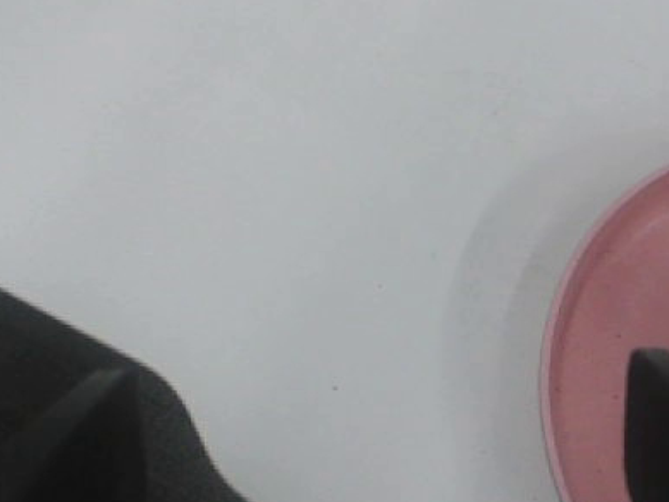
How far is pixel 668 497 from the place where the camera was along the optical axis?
0.107 metres

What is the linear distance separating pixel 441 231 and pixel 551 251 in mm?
46

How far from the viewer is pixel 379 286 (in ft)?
1.144

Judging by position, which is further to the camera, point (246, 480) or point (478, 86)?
point (478, 86)

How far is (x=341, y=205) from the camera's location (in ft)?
1.182

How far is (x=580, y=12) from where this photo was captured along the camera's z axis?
38.8 centimetres

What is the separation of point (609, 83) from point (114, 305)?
0.764ft

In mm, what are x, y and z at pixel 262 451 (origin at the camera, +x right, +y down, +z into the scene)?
(-27, 75, 329)

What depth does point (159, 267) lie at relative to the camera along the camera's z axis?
353mm

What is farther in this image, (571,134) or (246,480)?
(571,134)

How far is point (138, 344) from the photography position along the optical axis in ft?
1.127

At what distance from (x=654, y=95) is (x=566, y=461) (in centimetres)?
16.7

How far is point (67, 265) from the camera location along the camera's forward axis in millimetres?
354

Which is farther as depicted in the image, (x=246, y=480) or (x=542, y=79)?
(x=542, y=79)

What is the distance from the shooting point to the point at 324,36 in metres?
0.386

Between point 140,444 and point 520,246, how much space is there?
10.20 inches

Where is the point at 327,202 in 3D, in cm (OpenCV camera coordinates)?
(-0.3, -2.1, 36.1)

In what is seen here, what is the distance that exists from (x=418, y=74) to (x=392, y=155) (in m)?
0.042

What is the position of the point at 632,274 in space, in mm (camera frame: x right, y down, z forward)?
(119, 9, 341)

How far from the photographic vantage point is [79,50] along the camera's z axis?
0.386 m

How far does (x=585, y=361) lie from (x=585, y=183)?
0.078 metres
